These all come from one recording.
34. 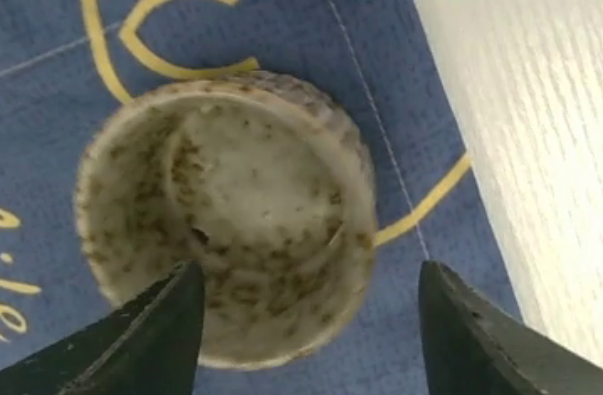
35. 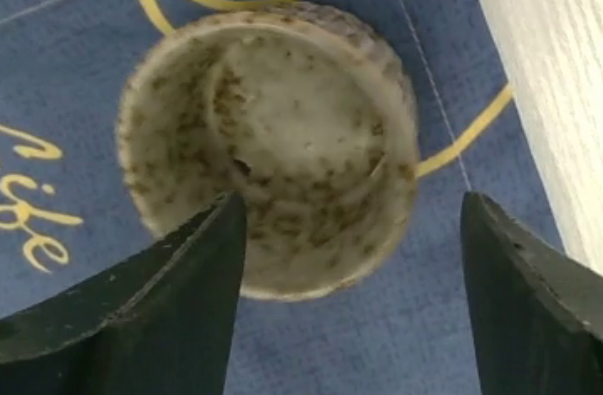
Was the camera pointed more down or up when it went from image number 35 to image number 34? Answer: up
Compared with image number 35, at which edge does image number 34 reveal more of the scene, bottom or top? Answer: top
